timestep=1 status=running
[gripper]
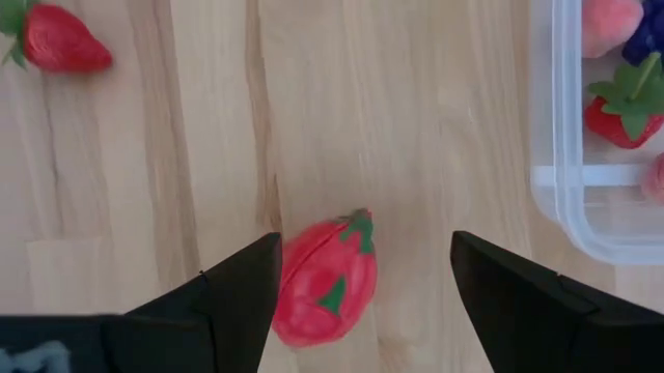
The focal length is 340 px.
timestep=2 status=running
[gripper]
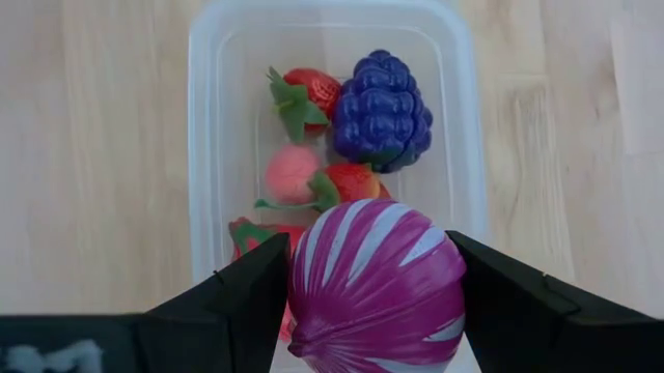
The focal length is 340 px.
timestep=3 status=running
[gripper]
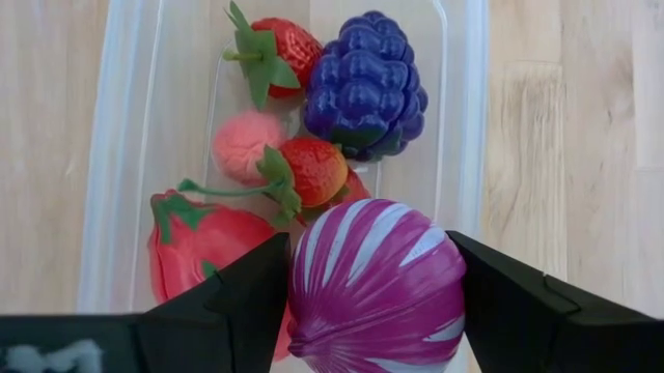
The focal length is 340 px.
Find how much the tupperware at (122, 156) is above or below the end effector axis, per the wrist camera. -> Up: 18mm.
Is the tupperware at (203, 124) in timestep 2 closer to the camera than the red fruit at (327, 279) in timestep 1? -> No.
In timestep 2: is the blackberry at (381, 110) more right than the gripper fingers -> Yes.
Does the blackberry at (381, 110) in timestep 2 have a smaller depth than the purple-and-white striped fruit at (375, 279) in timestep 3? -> No.
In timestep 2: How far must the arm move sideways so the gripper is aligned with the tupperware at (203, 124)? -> Left: 82mm.
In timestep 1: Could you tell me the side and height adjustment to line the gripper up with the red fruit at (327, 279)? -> Left: 13mm, then down: 31mm.
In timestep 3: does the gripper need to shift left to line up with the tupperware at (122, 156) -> Yes.
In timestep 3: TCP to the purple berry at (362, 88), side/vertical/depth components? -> Left: 1mm, then up: 47mm, then forward: 26mm.
